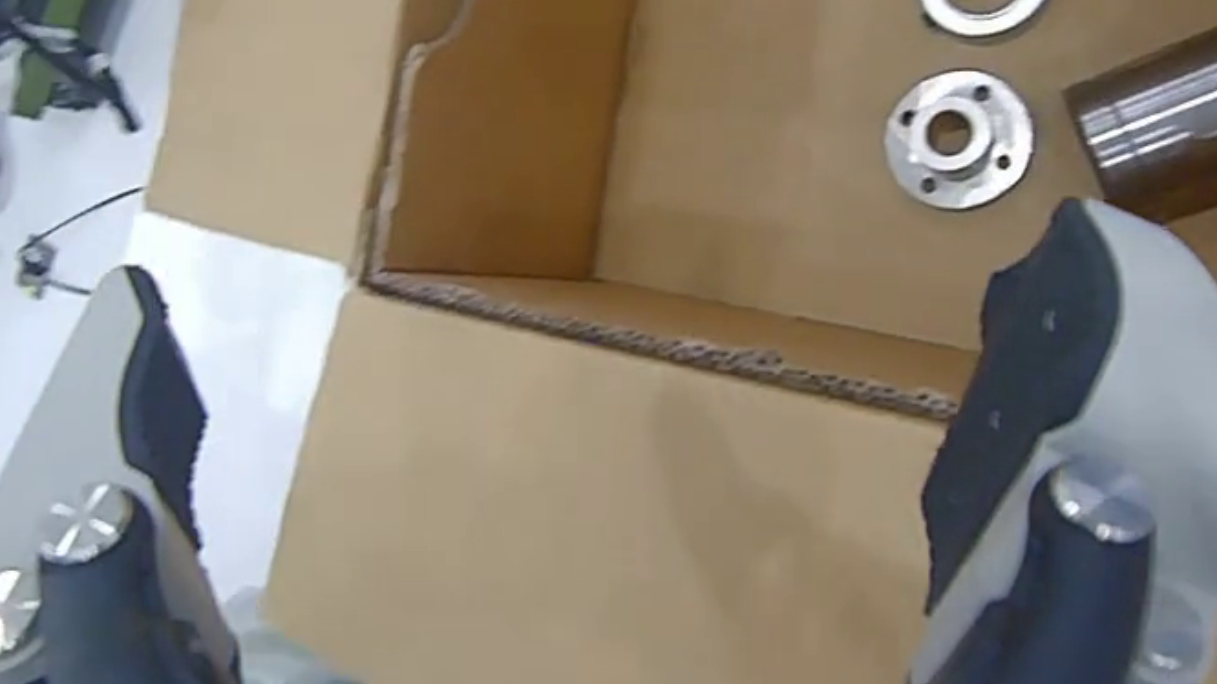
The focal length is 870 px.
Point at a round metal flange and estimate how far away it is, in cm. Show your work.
Pixel: (956, 134)
Edge pixels: (888, 167), (1028, 111)
Apparent size = sqrt((1028 - 888)^2 + (167 - 111)^2) = 151 px
Actual size ≈ 5.9 cm
Distance from the camera = focal length * actual size / apparent size = 870 * 5.9 / 151 = 34.0 cm
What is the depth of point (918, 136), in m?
0.355
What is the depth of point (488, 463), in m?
0.272
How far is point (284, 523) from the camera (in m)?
0.307
